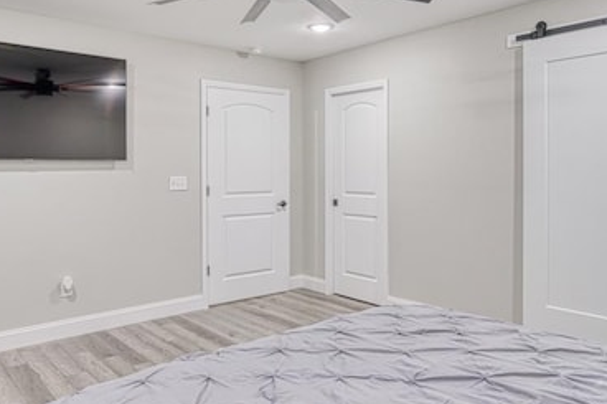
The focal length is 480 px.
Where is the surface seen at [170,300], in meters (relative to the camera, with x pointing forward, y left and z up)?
(4.49, 1.22, -0.90)

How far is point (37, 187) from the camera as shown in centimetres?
371

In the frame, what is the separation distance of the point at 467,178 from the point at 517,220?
0.51 meters

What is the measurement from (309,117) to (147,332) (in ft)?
9.03

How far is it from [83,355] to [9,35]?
2415 mm

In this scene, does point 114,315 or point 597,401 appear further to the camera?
point 114,315

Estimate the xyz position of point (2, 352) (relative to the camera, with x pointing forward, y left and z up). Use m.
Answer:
(3.59, 2.20, -1.09)

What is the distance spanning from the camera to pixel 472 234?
3.90 m

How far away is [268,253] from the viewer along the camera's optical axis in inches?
204

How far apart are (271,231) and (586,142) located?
3.08 meters

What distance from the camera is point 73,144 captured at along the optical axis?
3.81 m

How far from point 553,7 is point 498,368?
273cm

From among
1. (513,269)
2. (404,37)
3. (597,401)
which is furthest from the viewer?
(404,37)

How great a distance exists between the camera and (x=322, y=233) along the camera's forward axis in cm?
528

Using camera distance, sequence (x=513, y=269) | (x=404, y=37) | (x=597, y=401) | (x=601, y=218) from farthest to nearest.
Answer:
(x=404, y=37) > (x=513, y=269) > (x=601, y=218) > (x=597, y=401)

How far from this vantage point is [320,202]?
529 centimetres

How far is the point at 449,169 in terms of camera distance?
4031 millimetres

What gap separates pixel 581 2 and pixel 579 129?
2.79ft

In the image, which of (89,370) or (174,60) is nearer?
(89,370)

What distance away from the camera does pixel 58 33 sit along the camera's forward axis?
3737 mm

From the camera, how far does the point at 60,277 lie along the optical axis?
3.87m

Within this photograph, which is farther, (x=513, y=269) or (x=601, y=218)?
(x=513, y=269)

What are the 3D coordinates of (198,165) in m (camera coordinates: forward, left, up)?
(4.61, 1.01, 0.36)
